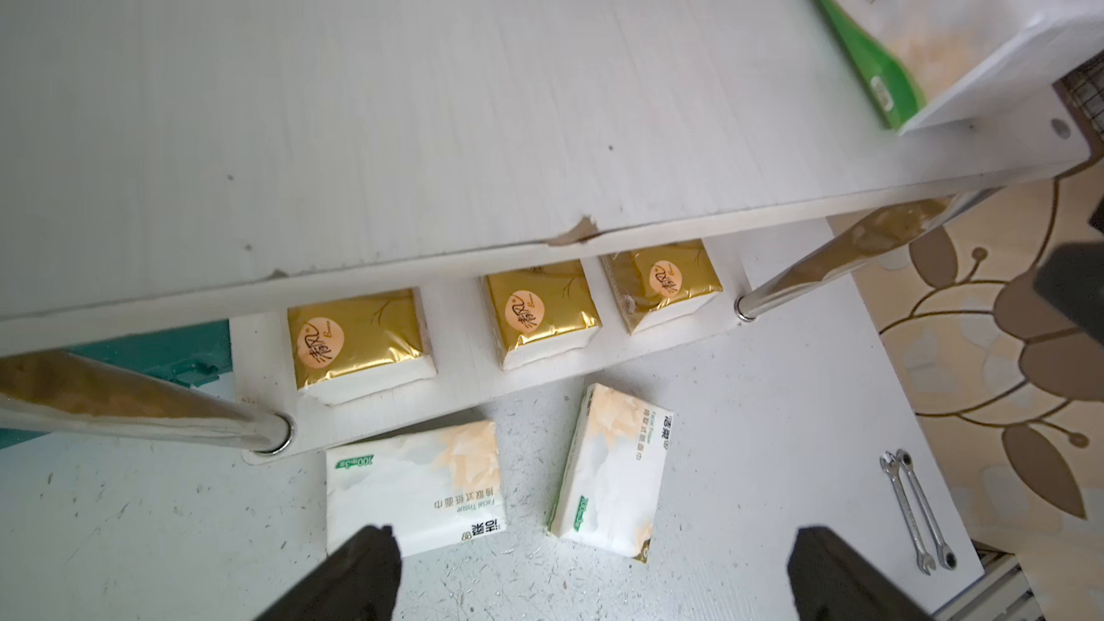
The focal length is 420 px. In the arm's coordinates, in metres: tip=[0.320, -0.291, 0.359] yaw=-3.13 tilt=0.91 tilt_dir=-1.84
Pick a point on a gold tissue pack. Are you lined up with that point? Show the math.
Gold tissue pack: pixel (546, 321)
Going straight down, the gripper lands at: (484, 510)
Offset right in the image: about 0.027 m
Offset up in the image: about 0.128 m
Image right, in the arm's axes = (cos(yaw), sin(yaw)) = (cos(-3.13), sin(-3.13)) = (-1.000, -0.012)
Image up, in the arm's axes = (-sin(yaw), cos(yaw)) = (0.012, -1.000)
Move = offset right * image right + offset up * image up = 0.027 * (-1.000, -0.012) + 0.128 * (0.012, -1.000) = (-0.025, -0.128) m
New position = tip + move = (0.320, -0.291) + (-0.025, -0.128) = (0.295, -0.419) m
Length of the move = sqrt((-0.025)^2 + (-0.128)^2) = 0.130 m
Lined up (within 0.02 m)? 0.130 >= 0.02, so no
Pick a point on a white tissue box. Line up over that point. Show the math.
White tissue box: pixel (421, 485)
Going straight down, the gripper lands at: (484, 510)
Offset right in the image: about -0.051 m
Offset up in the image: about 0.019 m
Image right, in the arm's axes = (cos(yaw), sin(yaw)) = (cos(-3.13), sin(-3.13)) = (-1.000, -0.012)
Image up, in the arm's axes = (-sin(yaw), cos(yaw)) = (0.012, -1.000)
Move = offset right * image right + offset up * image up = -0.051 * (-1.000, -0.012) + 0.019 * (0.012, -1.000) = (0.051, -0.018) m
New position = tip + move = (0.320, -0.291) + (0.051, -0.018) = (0.371, -0.309) m
Length of the move = sqrt(0.051^2 + (-0.018)^2) = 0.054 m
Lined up before the move (within 0.02 m)? 0.054 >= 0.02, so no
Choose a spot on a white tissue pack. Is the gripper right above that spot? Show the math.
White tissue pack: pixel (604, 513)
Going straight down, the gripper lands at: (484, 510)
Offset right in the image: about 0.106 m
Offset up in the image: about -0.003 m
Image right, in the arm's axes = (cos(yaw), sin(yaw)) = (cos(-3.13), sin(-3.13)) = (-1.000, -0.012)
Image up, in the arm's axes = (-sin(yaw), cos(yaw)) = (0.012, -1.000)
Move = offset right * image right + offset up * image up = 0.106 * (-1.000, -0.012) + (-0.003) * (0.012, -1.000) = (-0.106, 0.002) m
New position = tip + move = (0.320, -0.291) + (-0.106, 0.002) = (0.214, -0.289) m
Length of the move = sqrt((-0.106)^2 + 0.002^2) = 0.106 m
Lined up (within 0.02 m)? 0.106 >= 0.02, so no
